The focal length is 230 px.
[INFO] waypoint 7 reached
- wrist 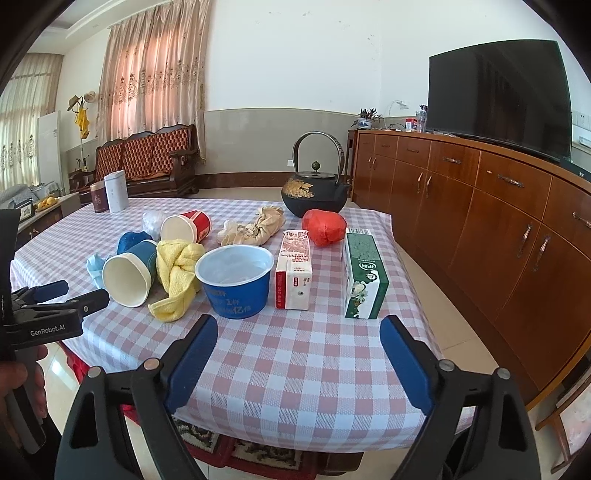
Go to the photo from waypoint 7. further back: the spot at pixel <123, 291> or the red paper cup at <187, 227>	The red paper cup at <187, 227>.
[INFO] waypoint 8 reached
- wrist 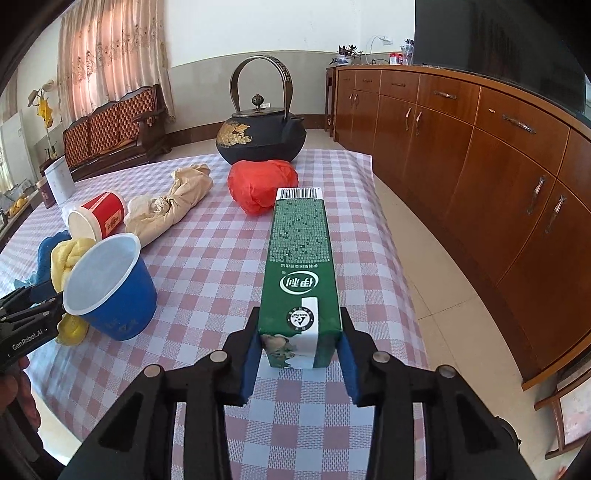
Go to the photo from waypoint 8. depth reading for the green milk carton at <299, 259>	12.1 centimeters.
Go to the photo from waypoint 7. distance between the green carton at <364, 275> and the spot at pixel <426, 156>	119.9 centimeters.
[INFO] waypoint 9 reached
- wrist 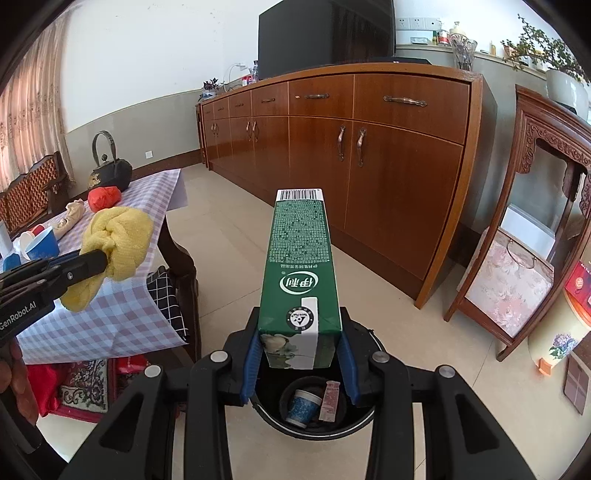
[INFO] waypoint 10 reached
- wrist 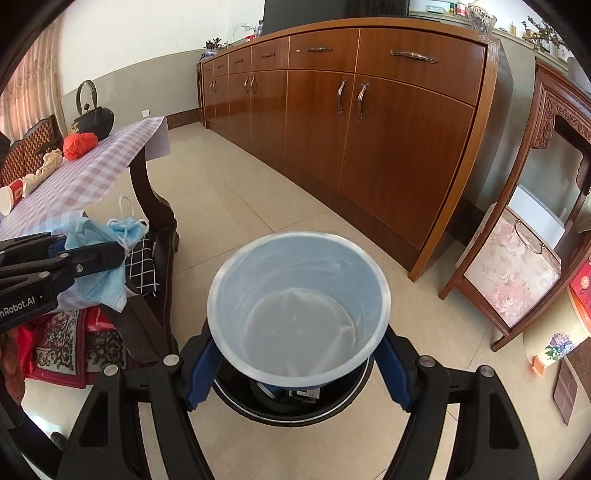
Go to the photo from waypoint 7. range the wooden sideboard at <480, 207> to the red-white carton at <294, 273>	93.6 centimeters.
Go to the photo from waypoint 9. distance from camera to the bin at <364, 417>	25.6 centimeters.
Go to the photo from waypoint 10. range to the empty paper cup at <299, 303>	13.3 centimeters.
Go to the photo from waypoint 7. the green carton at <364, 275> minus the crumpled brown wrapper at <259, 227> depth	-15.3 centimeters.
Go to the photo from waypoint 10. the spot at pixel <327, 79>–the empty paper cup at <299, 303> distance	78.9 centimeters.
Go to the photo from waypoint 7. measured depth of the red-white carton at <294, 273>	22.0 centimeters.
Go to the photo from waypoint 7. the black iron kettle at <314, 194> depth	43.7 centimeters.
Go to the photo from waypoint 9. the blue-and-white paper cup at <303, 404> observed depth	40.5 centimeters.
